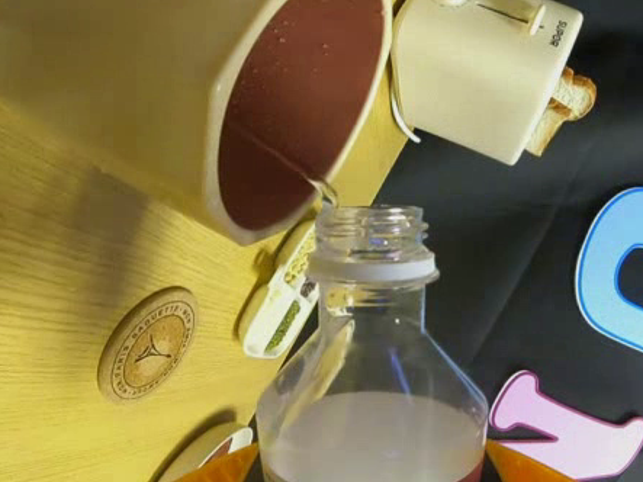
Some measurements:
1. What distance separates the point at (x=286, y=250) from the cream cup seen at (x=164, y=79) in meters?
0.320 metres.
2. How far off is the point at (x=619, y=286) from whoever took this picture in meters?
0.666 metres.
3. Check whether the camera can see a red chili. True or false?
False.
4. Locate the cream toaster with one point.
(x=485, y=61)
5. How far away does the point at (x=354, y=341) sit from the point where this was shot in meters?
0.109 metres.
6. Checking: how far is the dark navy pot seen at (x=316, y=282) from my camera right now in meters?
Dark navy pot not found.
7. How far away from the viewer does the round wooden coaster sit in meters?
0.245 metres.
